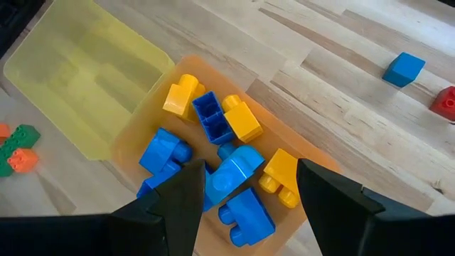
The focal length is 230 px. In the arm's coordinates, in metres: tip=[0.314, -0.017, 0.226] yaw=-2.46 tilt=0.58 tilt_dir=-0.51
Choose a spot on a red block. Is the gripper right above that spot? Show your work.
Red block: pixel (443, 106)
Going straight down, the gripper lands at: (276, 168)
Error right in the picture ≈ 0.210 m
Error up in the picture ≈ 0.079 m
Picture right, in the arm's axes = (cos(yaw), sin(yaw)) = (cos(-2.46), sin(-2.46)) = (-0.777, -0.630)
Picture up, in the arm's axes = (-sin(yaw), cos(yaw)) = (0.630, -0.777)
Move = error right × picture right + error up × picture up = 0.210 × (-0.777, -0.630) + 0.079 × (0.630, -0.777) = (-0.113, -0.194) m
Goal = tip + move = (0.314, -0.017) + (-0.113, -0.194) = (0.201, -0.211) m
Distance to move = √((-0.113)² + (-0.194)²) = 0.225 m
Lined up (within 0.02 m)? 0.225 ≥ 0.02, so no
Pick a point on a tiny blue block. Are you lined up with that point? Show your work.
Tiny blue block: pixel (220, 134)
Going straight down, the gripper lands at: (276, 168)
Error right in the picture ≈ -0.073 m
Error up in the picture ≈ 0.045 m
Picture right, in the arm's axes = (cos(yaw), sin(yaw)) = (cos(-2.46), sin(-2.46)) = (-0.777, -0.630)
Picture up, in the arm's axes = (-sin(yaw), cos(yaw)) = (0.630, -0.777)
Move = error right × picture right + error up × picture up = -0.073 × (-0.777, -0.630) + 0.045 × (0.630, -0.777) = (0.085, 0.011) m
Goal = tip + move = (0.314, -0.017) + (0.085, 0.011) = (0.399, -0.006) m
Distance to move = √(0.085² + 0.011²) = 0.086 m
Lined up (within 0.02 m)? 0.086 ≥ 0.02, so no
